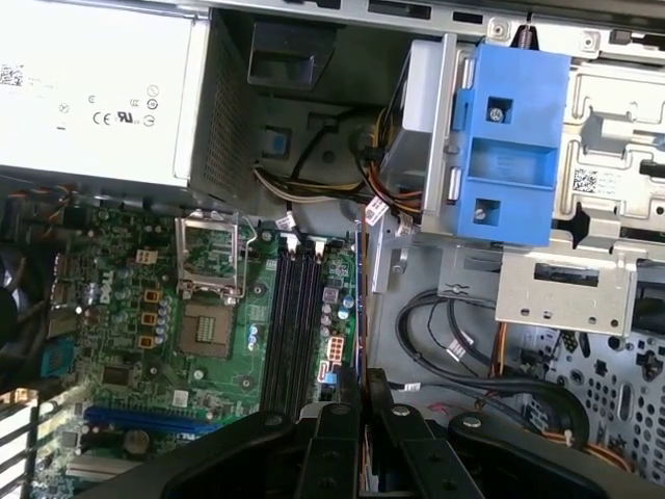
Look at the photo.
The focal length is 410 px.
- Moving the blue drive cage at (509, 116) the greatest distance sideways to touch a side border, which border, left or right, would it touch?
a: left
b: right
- a
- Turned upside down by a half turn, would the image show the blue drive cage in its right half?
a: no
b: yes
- a
